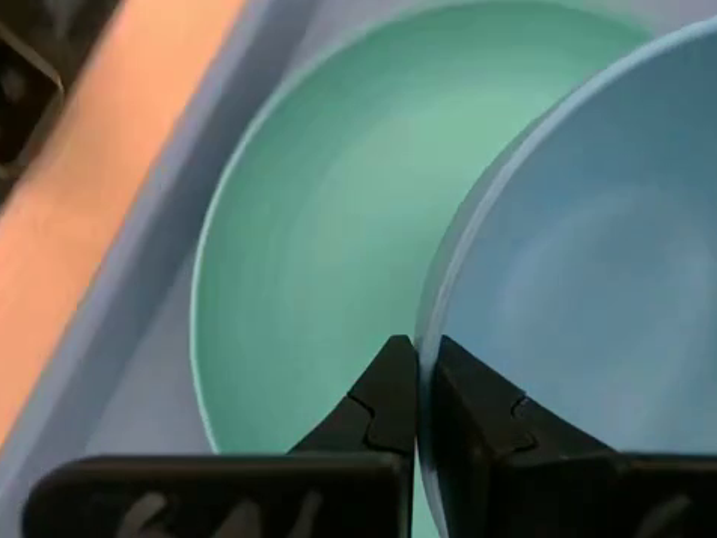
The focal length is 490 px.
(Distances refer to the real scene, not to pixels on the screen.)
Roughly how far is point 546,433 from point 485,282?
0.065 meters

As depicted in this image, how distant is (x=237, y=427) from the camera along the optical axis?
17.1 centimetres

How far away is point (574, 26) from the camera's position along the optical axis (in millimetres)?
196

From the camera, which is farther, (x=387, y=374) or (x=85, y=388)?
(x=85, y=388)

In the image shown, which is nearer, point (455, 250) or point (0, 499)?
point (455, 250)

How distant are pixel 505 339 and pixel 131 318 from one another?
5.51 inches

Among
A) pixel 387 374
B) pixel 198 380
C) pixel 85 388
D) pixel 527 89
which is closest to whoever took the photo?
pixel 387 374

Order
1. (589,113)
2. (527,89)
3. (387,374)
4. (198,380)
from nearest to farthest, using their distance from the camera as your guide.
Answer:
(387,374)
(589,113)
(198,380)
(527,89)

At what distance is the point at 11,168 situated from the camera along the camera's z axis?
0.186 meters

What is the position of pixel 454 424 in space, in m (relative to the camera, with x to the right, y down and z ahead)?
(0.015, 0.024, 0.076)

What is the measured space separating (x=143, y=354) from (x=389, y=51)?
154 millimetres

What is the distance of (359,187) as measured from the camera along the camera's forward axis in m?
0.203

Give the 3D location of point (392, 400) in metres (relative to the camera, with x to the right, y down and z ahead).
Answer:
(0.005, 0.019, 0.072)

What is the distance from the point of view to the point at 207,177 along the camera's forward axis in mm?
194

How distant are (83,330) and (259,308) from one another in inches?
2.47

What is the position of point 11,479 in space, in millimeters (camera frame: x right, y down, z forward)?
(-121, 73, 170)

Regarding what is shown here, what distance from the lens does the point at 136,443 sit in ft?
0.641

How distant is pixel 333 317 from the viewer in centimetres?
20.5

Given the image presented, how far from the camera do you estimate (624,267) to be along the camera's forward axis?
0.141m

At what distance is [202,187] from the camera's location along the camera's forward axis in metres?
0.194

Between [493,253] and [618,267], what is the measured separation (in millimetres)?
46

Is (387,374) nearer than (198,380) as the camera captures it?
Yes

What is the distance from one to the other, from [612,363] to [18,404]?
218 mm
